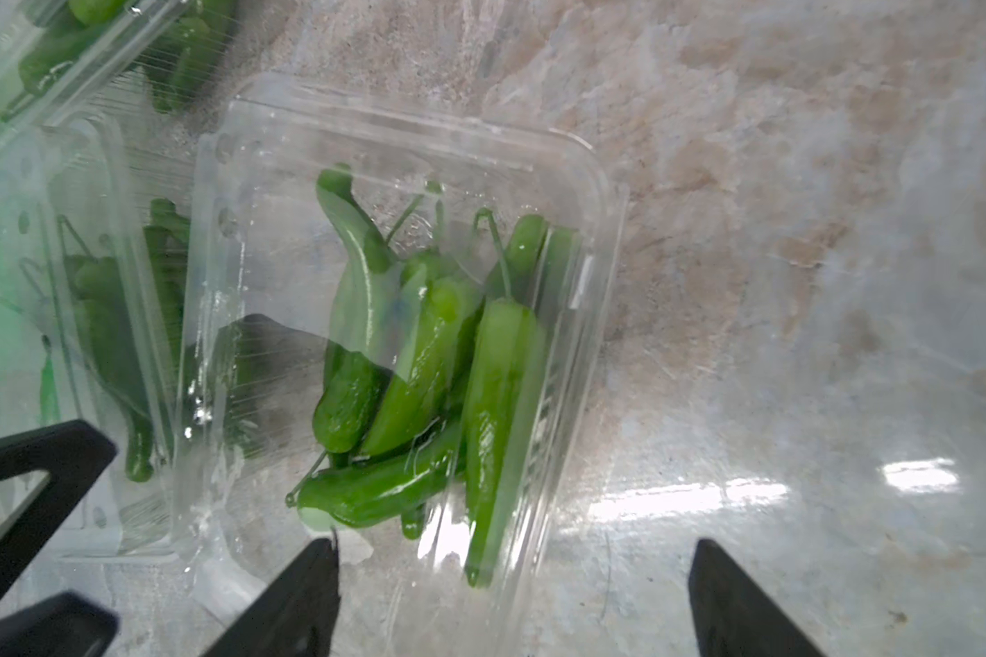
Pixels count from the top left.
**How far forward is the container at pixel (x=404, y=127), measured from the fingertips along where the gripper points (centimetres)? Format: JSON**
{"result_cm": 14.4}

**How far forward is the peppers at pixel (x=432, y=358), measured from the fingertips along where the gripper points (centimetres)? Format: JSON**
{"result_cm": 7.5}

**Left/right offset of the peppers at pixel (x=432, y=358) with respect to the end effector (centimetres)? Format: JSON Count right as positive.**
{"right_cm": -3.3}

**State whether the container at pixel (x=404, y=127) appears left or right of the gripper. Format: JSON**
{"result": "left"}

